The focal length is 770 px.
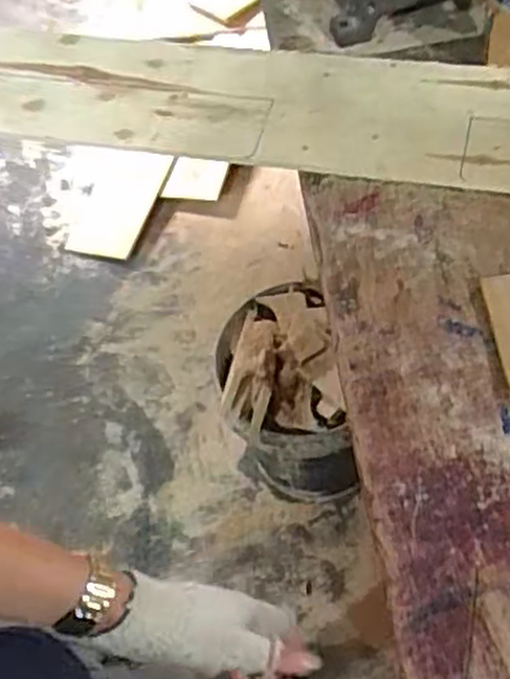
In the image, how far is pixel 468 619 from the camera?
53.9cm

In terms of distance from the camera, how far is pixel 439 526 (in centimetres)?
58.3

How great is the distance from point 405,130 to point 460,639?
18.78 inches

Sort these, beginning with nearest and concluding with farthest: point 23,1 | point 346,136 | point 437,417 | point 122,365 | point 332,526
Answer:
point 437,417
point 346,136
point 332,526
point 122,365
point 23,1

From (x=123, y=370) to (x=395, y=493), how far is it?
102.1cm

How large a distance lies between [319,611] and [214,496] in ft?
0.927

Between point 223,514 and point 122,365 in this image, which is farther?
point 122,365

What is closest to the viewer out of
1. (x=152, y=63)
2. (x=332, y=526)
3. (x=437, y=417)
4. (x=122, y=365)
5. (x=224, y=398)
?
(x=437, y=417)

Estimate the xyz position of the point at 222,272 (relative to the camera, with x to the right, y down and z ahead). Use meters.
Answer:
(-0.063, -0.132, 1.588)

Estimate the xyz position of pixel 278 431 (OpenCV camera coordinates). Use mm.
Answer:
(34, 134, 1112)

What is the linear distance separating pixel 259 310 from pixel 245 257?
37.8cm

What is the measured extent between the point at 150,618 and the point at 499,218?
1.557 ft

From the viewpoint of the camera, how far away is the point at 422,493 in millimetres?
599

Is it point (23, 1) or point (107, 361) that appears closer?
point (107, 361)

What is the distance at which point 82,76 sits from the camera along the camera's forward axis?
2.980ft

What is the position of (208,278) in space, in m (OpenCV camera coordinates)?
(-0.091, -0.120, 1.596)

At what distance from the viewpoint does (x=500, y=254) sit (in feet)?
2.282

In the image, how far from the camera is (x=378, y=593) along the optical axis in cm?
124.4

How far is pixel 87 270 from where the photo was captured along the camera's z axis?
1.688m

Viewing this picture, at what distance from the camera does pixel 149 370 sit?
153.4cm

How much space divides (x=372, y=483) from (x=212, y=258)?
3.500ft

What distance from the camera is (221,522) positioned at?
4.468ft

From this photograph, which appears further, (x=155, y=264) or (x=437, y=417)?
(x=155, y=264)
